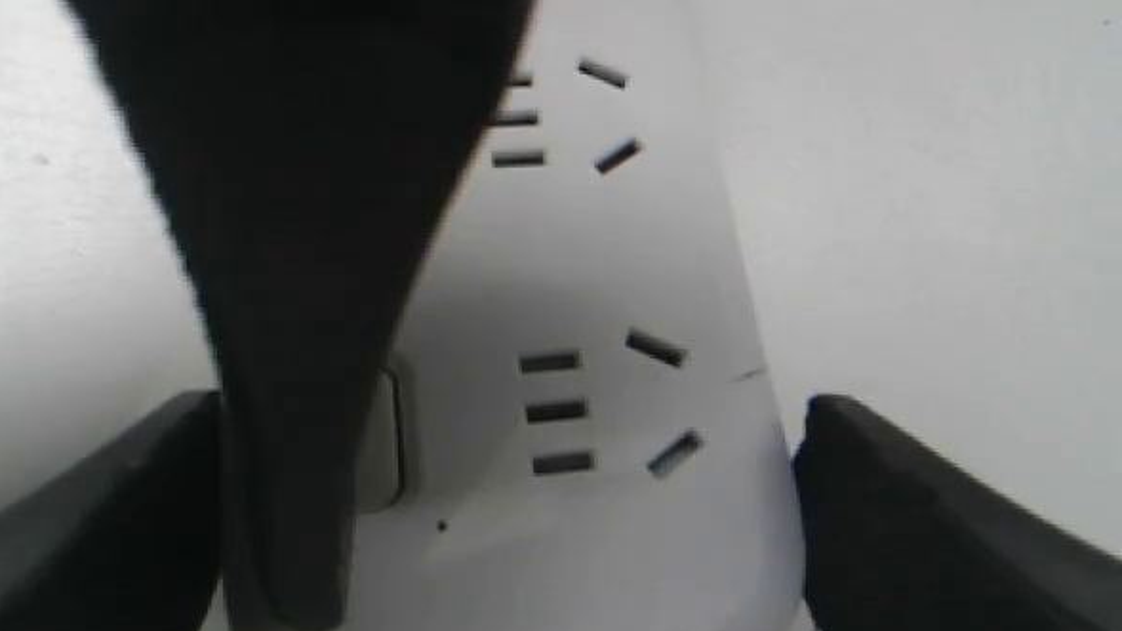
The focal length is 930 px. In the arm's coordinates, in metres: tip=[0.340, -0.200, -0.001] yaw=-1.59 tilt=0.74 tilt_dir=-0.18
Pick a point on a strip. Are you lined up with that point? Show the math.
Strip: at (667, 557)
Spot straight below the gripper: (522, 497)
Offset right in the image ≈ 0.015 m
Offset up in the image ≈ -0.007 m
Image right, in the arm's axes = (cos(yaw), sin(yaw)) = (cos(-1.59), sin(-1.59)) = (-0.019, -1.000)
Image up, in the arm's axes = (-sin(yaw), cos(yaw)) = (1.000, -0.019)
Move = offset right * image right + offset up * image up = 0.015 * (-0.019, -1.000) + (-0.007) * (1.000, -0.019) = (-0.007, -0.015) m
Target = tip + move = (0.340, -0.200) + (-0.007, -0.015) = (0.333, -0.215) m
Length of the move = sqrt((-0.007)^2 + (-0.015)^2) = 0.017 m
Lined up (within 0.02 m)? 0.017 < 0.02, so yes
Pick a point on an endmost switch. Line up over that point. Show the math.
Endmost switch: at (385, 439)
Spot straight below the gripper: (522, 497)
Offset right in the image ≈ -0.018 m
Offset up in the image ≈ 0.006 m
Image right, in the arm's axes = (cos(yaw), sin(yaw)) = (cos(-1.59), sin(-1.59)) = (-0.019, -1.000)
Image up, in the arm's axes = (-sin(yaw), cos(yaw)) = (1.000, -0.019)
Move = offset right * image right + offset up * image up = -0.018 * (-0.019, -1.000) + 0.006 * (1.000, -0.019) = (0.006, 0.018) m
Target = tip + move = (0.340, -0.200) + (0.006, 0.018) = (0.346, -0.182) m
Length of the move = sqrt(0.006^2 + 0.018^2) = 0.019 m
Lined up before the move (within 0.02 m)? 0.019 < 0.02, so yes
